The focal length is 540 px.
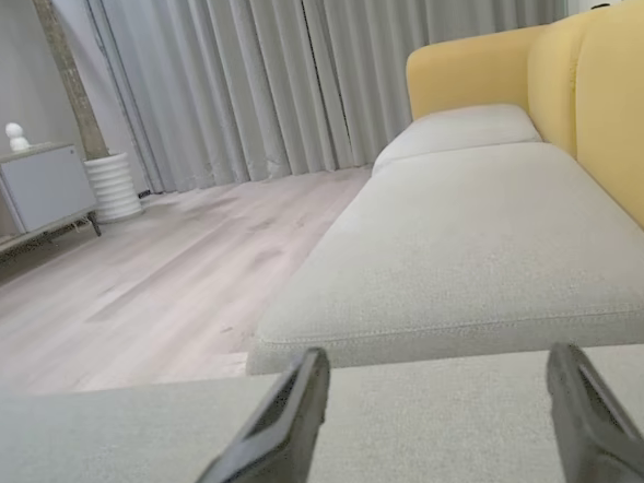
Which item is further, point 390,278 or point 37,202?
point 37,202

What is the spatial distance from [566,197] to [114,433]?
2.524 feet

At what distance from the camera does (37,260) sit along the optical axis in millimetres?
2921

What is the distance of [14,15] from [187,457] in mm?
3569

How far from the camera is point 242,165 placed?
13.190ft

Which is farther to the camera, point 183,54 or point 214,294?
point 183,54

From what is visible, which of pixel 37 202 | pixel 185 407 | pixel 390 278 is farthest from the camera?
pixel 37 202

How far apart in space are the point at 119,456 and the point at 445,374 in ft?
0.823

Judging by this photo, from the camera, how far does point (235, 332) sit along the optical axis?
1.548m

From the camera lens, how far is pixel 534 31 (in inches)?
103.03

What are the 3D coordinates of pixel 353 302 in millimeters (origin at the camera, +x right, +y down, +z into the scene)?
(39, 75, 670)

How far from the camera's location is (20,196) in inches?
107.02

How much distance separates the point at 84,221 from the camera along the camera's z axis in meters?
3.484

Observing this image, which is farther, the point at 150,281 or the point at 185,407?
the point at 150,281

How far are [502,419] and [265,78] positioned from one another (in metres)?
3.690

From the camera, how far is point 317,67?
12.188 feet

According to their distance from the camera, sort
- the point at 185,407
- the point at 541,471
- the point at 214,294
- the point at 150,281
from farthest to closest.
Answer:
the point at 150,281
the point at 214,294
the point at 185,407
the point at 541,471

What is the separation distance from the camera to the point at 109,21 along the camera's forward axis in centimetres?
393.8

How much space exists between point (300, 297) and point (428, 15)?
125.18 inches

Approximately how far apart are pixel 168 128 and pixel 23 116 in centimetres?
95.8

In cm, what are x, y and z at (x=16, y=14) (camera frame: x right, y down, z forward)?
(-158.2, -118.0, 336.1)

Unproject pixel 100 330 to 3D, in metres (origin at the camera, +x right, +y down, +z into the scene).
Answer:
(-0.671, 0.281, 1.794)

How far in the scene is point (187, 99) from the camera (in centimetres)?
397.5
